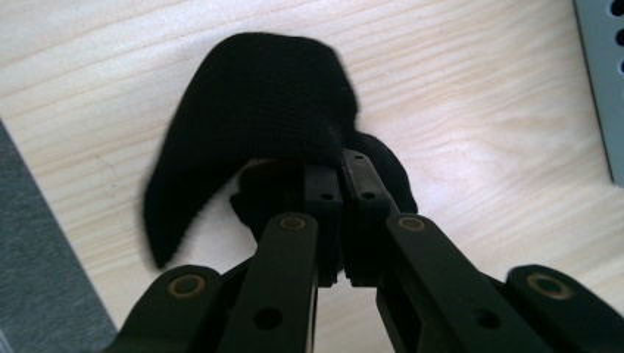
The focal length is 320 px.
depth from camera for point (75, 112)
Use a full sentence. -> Relative to the camera, point (75, 112) sits at a depth of 14.6 centimeters.
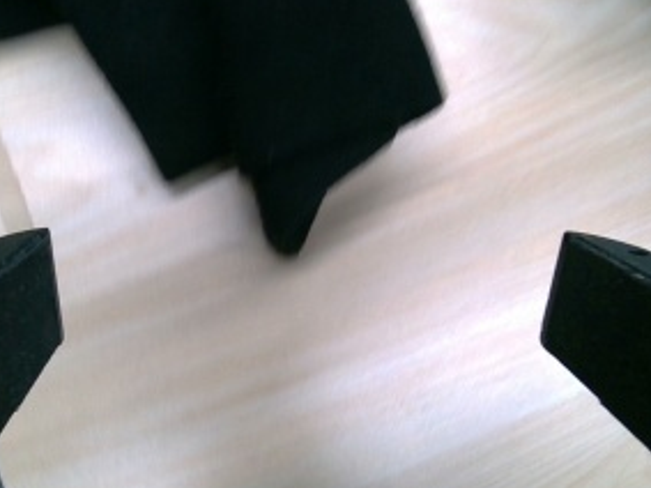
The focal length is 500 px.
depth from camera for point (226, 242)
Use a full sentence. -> Relative to the camera, point (226, 242) sits at a depth of 17.3 centimeters.
